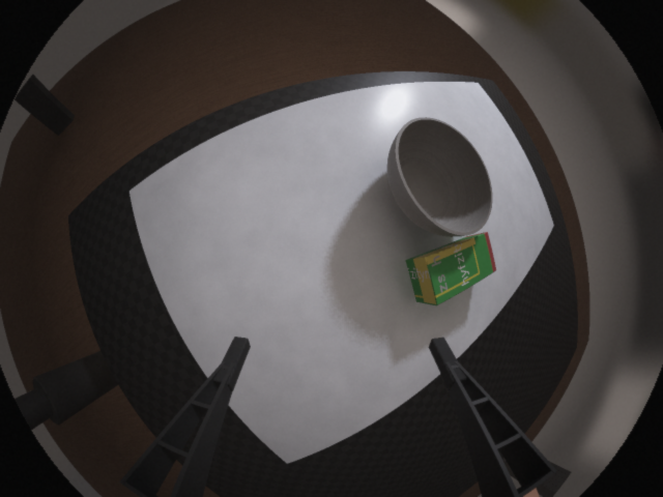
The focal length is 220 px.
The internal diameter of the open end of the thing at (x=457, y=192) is 109 mm.
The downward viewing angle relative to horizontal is 77 deg.
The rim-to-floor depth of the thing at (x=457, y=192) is 49 mm.
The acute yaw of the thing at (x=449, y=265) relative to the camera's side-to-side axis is 17 deg.
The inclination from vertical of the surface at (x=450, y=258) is 90 deg.
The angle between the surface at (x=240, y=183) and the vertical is 90 deg.
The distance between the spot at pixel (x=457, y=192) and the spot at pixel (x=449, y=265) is 92 mm.
